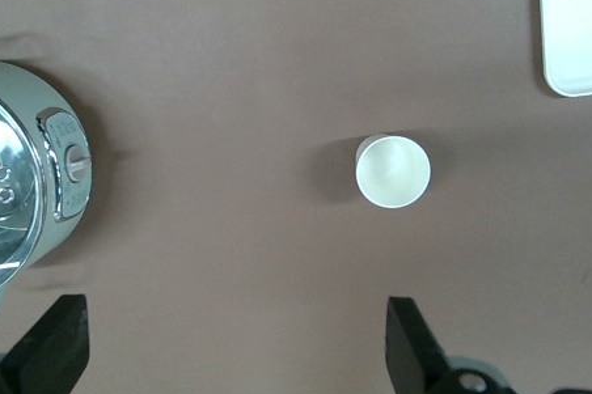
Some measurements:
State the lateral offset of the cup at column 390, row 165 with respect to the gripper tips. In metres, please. Right: 0.139 metres.
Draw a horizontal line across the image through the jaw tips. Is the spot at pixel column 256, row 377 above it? No.
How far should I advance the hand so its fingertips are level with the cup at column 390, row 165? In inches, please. About 14.8 inches.
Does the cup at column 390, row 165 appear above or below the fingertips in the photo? Above.
